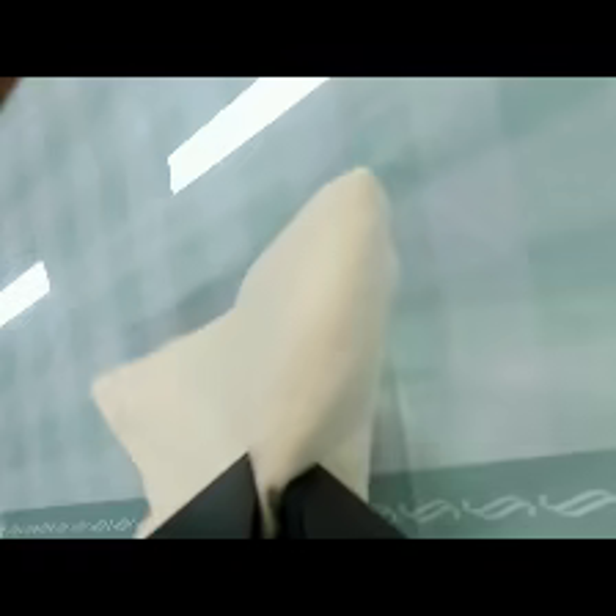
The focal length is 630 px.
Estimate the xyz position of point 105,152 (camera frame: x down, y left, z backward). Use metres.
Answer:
(-0.139, 0.118, -0.461)

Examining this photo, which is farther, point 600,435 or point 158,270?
point 158,270

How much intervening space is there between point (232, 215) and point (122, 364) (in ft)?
0.53

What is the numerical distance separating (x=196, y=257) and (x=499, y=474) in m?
0.22

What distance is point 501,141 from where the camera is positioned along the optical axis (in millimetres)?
239

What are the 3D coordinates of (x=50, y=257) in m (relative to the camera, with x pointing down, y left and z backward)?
(-0.074, 0.186, -0.541)

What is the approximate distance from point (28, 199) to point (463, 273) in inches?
17.32

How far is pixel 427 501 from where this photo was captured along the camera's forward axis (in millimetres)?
279

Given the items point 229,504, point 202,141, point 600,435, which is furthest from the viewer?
point 202,141

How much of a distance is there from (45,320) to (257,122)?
30.5 centimetres

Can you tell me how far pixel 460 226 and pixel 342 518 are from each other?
0.515ft

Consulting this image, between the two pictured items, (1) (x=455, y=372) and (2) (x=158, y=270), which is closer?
(1) (x=455, y=372)

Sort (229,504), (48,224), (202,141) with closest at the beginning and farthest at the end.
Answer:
(229,504) < (202,141) < (48,224)

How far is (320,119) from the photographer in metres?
0.30

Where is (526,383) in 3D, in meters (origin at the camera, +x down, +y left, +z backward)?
(0.016, -0.100, -0.242)

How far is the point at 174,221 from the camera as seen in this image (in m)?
0.40

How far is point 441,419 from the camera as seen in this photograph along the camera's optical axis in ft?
0.89

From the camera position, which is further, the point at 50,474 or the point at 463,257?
the point at 50,474

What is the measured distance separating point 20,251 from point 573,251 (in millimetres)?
500

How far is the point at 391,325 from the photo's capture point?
0.29 m

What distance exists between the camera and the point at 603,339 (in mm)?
220

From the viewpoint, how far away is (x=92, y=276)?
0.49 m

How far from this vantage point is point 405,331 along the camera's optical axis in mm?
281
